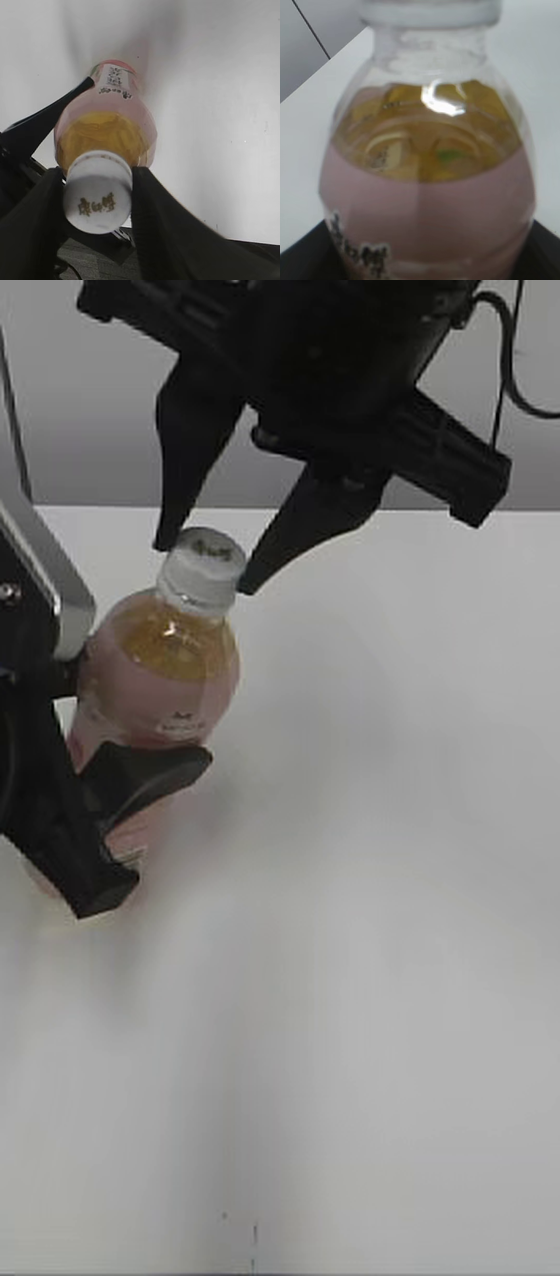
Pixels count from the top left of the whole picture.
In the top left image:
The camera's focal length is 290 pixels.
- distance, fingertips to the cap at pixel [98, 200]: 1.0 cm
